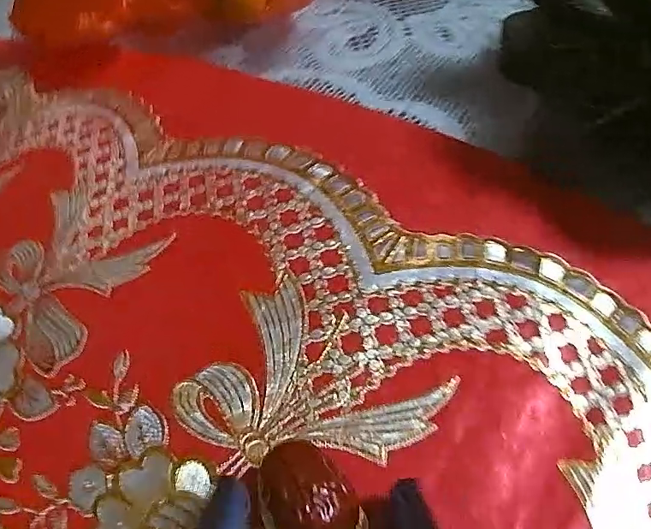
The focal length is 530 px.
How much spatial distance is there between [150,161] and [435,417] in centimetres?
15.0

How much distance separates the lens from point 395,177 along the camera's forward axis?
0.187 m

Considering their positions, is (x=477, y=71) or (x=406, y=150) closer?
(x=406, y=150)

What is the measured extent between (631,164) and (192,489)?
19.3cm

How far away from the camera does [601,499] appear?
11.7 centimetres

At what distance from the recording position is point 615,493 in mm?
117

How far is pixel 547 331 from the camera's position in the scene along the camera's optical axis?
147 millimetres

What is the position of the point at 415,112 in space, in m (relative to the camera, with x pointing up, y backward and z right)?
(0.066, -0.219, 0.038)

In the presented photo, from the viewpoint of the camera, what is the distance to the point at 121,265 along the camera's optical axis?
177 millimetres

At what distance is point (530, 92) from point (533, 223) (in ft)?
0.276

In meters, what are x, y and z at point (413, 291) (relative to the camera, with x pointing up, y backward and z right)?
(-0.008, -0.159, 0.027)

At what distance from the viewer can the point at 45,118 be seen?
0.240 metres

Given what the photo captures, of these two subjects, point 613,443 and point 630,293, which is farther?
point 630,293

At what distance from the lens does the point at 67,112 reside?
9.42 inches

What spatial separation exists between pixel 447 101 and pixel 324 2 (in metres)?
0.121

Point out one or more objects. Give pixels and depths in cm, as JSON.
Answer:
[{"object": "dark red date", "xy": [312, 506], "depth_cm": 10.9}]

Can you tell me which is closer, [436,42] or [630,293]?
[630,293]

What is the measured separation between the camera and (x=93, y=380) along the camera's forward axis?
15.1 cm
